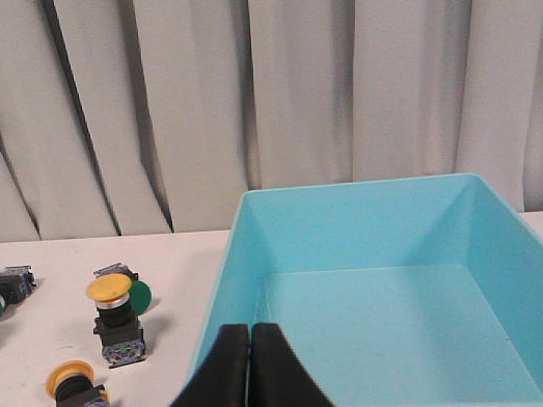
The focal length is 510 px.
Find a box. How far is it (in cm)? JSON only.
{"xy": [418, 300], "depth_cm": 50.3}
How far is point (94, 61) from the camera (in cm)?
59.4
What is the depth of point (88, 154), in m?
0.68
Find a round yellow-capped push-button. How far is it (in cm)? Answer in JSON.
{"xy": [107, 288], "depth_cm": 44.3}
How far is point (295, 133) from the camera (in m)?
0.62
